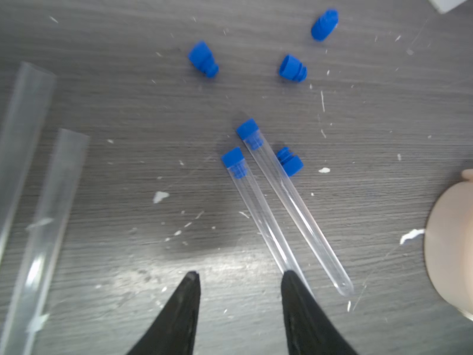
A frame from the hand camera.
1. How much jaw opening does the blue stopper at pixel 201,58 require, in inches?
Roughly 0.6in.
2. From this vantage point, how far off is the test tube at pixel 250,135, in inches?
About 5.8in.
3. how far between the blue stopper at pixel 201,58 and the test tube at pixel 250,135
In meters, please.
Just about 0.061m.
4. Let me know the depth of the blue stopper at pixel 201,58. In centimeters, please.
Estimated at 13.9cm.
